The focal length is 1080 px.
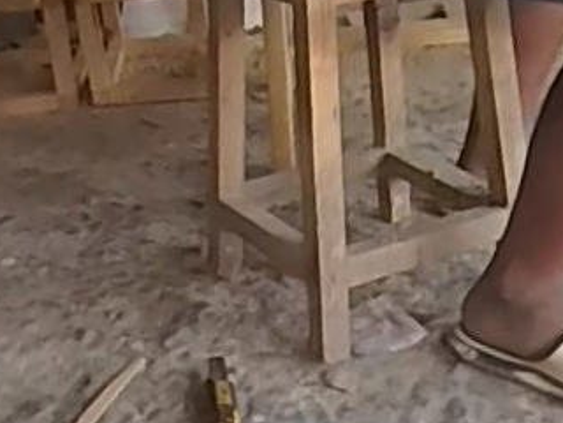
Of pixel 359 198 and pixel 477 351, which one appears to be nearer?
pixel 477 351

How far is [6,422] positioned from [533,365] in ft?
1.93

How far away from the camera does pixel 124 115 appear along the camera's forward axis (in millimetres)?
2181

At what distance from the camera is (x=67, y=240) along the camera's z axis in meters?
1.64

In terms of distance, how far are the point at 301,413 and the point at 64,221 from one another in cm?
67.1

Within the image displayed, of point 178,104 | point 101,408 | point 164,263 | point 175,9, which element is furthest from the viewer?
point 175,9

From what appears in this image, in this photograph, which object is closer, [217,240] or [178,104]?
[217,240]

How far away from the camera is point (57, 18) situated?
2186 mm

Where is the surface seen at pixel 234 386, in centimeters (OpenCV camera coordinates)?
(-5.2, 19.4, 120.6)

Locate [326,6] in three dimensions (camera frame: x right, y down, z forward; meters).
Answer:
(0.047, -0.216, 1.135)

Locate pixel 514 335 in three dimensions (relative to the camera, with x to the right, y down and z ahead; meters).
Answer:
(0.250, 0.133, 1.181)

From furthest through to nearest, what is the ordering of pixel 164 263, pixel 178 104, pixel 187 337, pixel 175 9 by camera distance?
1. pixel 175 9
2. pixel 178 104
3. pixel 164 263
4. pixel 187 337

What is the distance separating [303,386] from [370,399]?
0.260 feet

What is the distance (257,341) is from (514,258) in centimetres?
33.0

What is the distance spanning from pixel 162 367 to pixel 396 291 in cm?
32.2

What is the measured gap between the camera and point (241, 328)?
1.35 meters

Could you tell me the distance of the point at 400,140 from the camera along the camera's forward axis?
5.192 feet

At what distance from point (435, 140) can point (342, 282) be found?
71.7 centimetres

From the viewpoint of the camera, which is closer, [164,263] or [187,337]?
[187,337]

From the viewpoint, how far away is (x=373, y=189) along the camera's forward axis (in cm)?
162.6

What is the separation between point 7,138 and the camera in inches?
82.17

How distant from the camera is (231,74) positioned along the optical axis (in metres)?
1.37

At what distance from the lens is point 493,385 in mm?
1199
